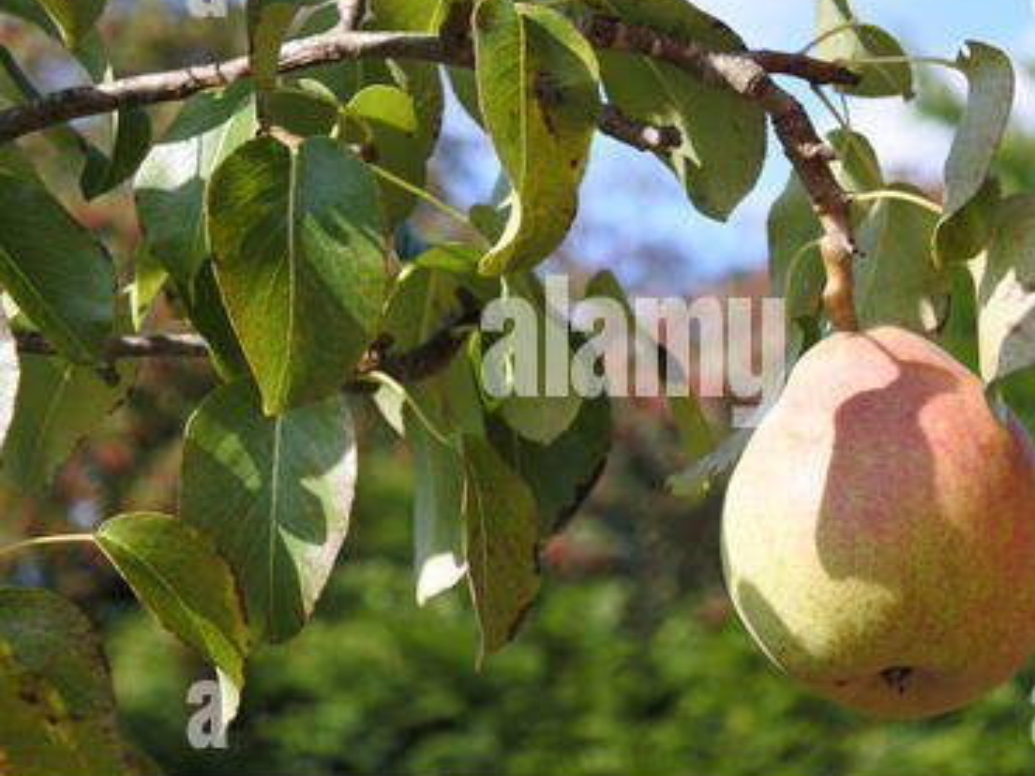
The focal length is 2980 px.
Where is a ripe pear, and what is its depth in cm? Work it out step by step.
Position in the image: (892, 529)
Endpoints: (850, 335), (929, 715)
Size in the image = sqrt((929 - 850)^2 + (715 - 335)^2) = 388 px
Real size ≈ 8.8 cm
Depth = focal length * real size / size in the image = 2980 * 8.8 / 388 = 67.6 cm
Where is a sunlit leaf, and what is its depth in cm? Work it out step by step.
Position in the image: (535, 122)
Endpoints: (530, 7), (538, 262)
Size in the image = sqrt((538 - 530)^2 + (262 - 7)^2) = 255 px
Real size ≈ 5.6 cm
Depth = focal length * real size / size in the image = 2980 * 5.6 / 255 = 65.4 cm
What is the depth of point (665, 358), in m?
0.79
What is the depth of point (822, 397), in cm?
69.0
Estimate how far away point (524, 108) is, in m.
0.65
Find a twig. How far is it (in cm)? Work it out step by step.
Position in the image: (195, 347)
Endpoints: (15, 341), (454, 347)
Size in the image = sqrt((454 - 15)^2 + (347 - 341)^2) = 439 px
Real size ≈ 11.7 cm
Depth = focal length * real size / size in the image = 2980 * 11.7 / 439 = 79.4 cm
